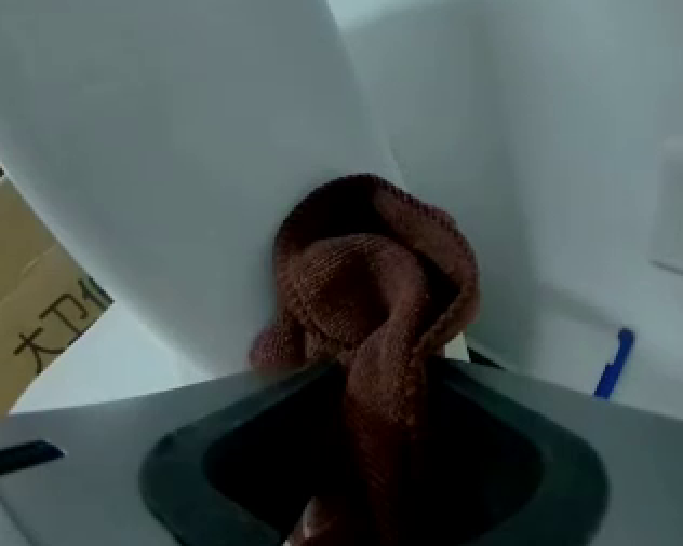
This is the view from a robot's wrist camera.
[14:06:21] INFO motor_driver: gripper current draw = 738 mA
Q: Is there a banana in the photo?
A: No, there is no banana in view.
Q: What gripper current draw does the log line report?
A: 738 mA
Q: Camera-wise, the point at 675,268 or the point at 234,257, which is closer? Answer in a sentence.
A: The point at 234,257 is closer to the camera.
Q: Camera-to-point at 502,376 range? Tell me briefly.
A: Looks like 8.9 cm.
Q: please estimate depth for the reddish-brown cloth at 368,283
Tell me briefly.
A: Maybe 10.6 cm.
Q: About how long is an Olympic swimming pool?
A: 50 metres
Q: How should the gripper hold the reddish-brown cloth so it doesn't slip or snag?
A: Pinch a thick fold firmly, and don't yank
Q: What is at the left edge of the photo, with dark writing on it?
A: It looks like a brown cardboard box.
